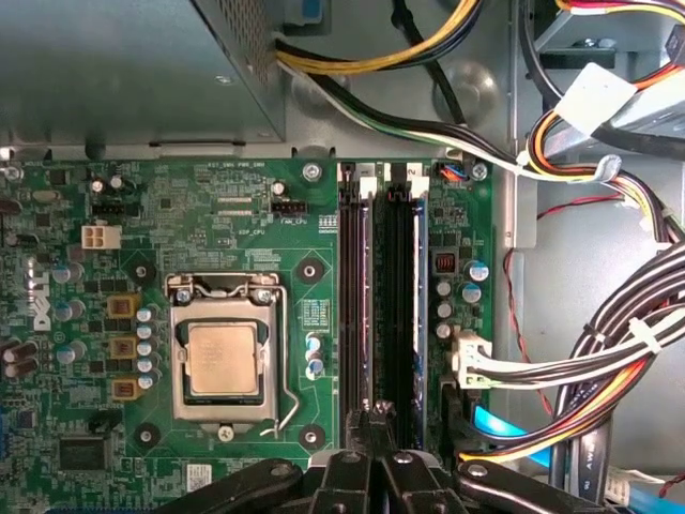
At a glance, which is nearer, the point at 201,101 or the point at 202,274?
the point at 201,101

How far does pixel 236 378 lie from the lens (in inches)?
7.34

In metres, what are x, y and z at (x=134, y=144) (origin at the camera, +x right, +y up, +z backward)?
(-0.096, 0.055, -0.195)

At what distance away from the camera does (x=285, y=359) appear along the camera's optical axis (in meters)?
0.19

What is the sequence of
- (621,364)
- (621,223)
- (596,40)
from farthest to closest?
(621,223) > (596,40) > (621,364)

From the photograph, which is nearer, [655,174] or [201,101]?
[201,101]

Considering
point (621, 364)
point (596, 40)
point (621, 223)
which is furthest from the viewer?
point (621, 223)

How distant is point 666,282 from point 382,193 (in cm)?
10.5

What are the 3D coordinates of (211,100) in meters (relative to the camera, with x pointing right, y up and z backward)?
(-0.042, 0.053, -0.137)

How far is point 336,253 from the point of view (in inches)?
7.46

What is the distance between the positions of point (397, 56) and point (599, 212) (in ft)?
0.42

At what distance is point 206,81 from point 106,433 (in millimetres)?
164

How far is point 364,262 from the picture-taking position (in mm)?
180

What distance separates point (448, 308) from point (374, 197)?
57mm

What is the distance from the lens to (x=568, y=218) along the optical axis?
20.2 centimetres

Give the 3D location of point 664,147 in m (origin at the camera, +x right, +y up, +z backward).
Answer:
(0.094, 0.034, -0.121)

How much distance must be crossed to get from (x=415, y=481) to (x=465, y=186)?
0.430 ft

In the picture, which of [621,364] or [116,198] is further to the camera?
[116,198]

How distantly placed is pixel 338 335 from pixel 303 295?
0.95 inches

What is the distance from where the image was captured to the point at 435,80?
19.5 cm

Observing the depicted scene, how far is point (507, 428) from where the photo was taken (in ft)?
0.51

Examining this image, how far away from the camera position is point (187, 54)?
0.10m

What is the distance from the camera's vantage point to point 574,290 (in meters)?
0.21
